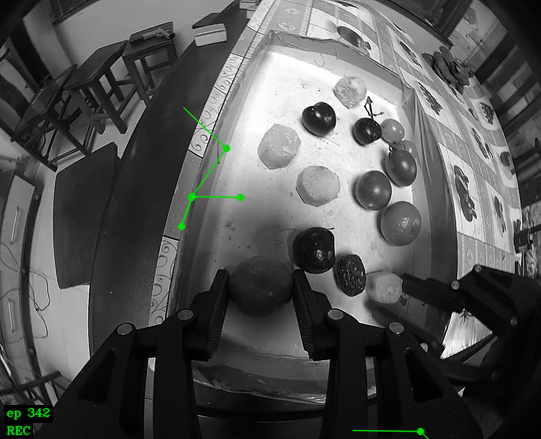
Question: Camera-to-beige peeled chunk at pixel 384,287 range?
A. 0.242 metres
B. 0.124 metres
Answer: B

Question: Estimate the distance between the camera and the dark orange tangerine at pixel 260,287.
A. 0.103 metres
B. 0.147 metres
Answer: A

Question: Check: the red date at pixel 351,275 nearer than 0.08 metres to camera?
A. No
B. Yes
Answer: A

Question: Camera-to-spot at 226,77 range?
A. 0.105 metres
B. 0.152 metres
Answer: B

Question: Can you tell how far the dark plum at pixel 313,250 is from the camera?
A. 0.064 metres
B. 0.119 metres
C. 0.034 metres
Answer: B

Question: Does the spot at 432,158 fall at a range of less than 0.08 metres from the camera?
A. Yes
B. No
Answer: B

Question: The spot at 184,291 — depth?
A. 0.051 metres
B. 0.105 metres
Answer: B

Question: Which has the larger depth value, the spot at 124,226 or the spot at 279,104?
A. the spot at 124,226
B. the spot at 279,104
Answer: B

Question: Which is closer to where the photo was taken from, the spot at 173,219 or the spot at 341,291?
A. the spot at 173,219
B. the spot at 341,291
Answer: A

